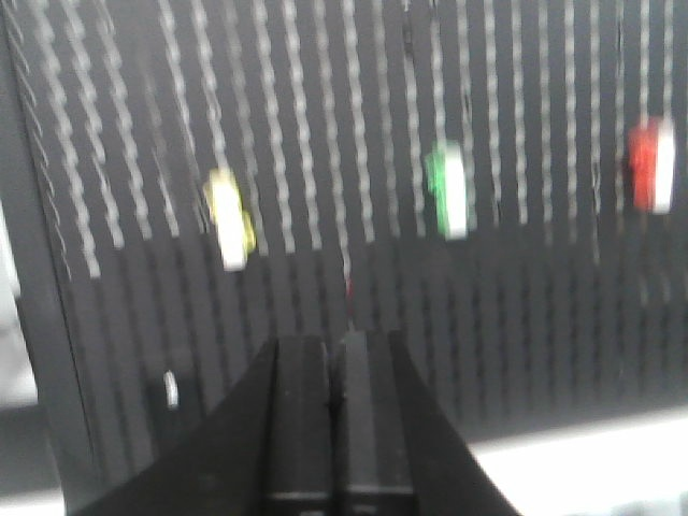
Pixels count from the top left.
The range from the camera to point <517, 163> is 322 millimeters.
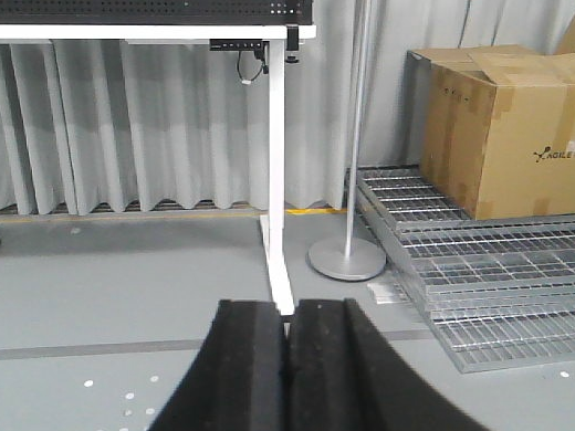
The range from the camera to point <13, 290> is 1772 millimeters.
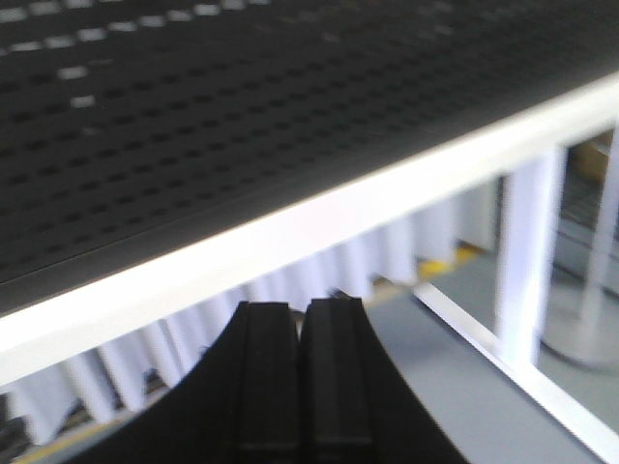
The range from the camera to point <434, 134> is 399 millimeters.
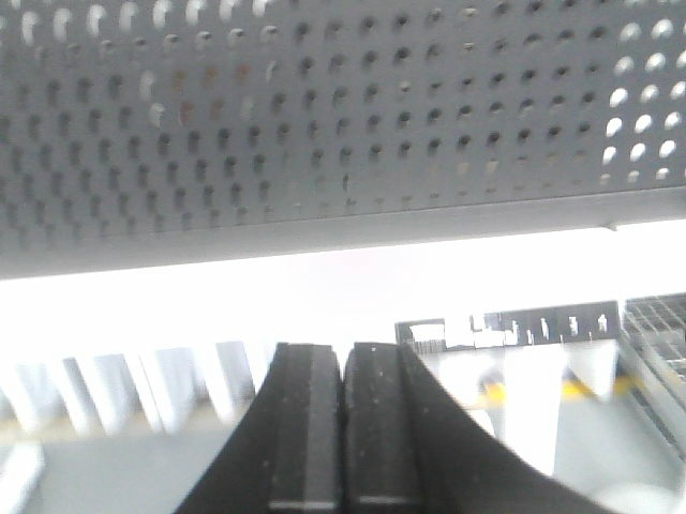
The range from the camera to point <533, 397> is 735 millimeters.
